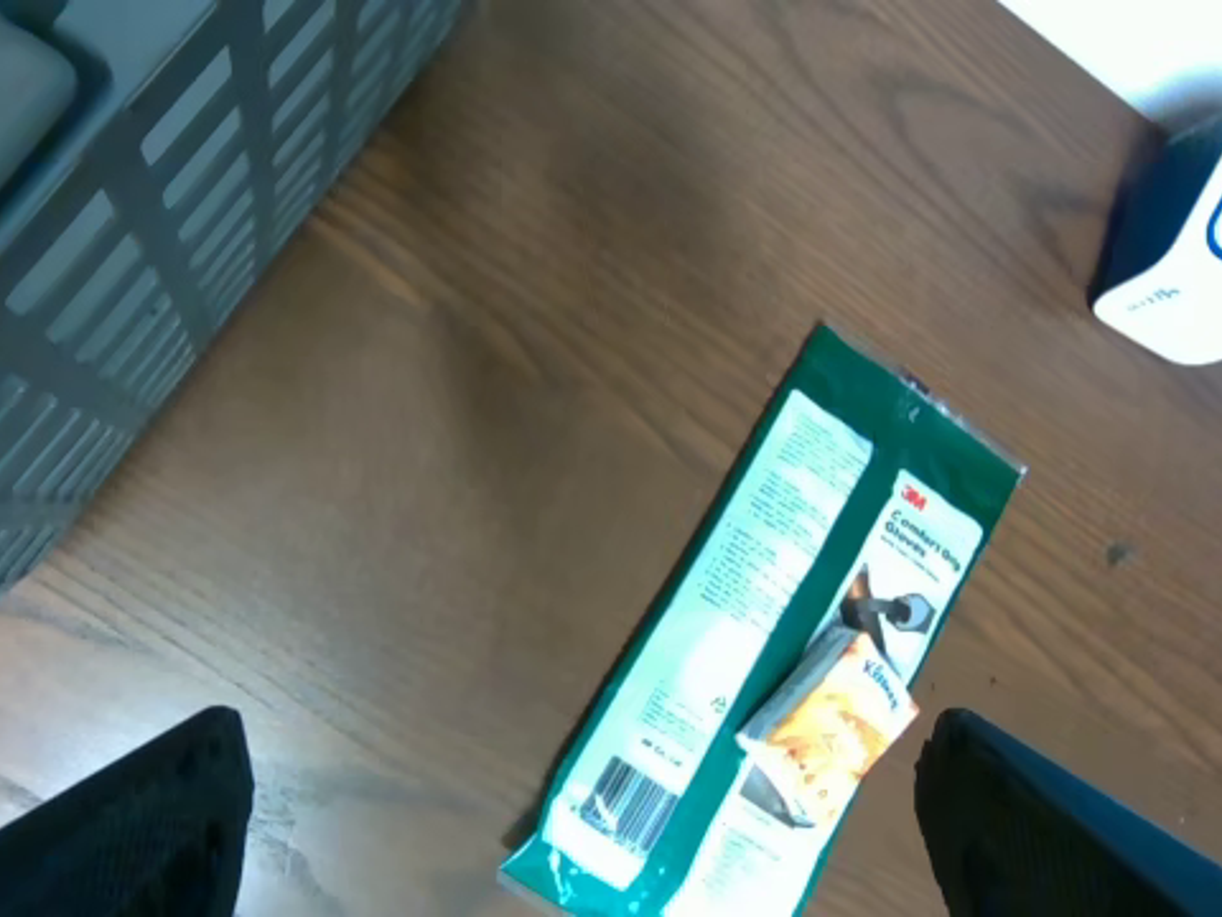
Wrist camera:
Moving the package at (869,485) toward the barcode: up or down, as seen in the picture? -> down
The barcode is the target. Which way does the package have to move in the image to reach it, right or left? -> left
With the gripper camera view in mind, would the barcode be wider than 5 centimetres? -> no
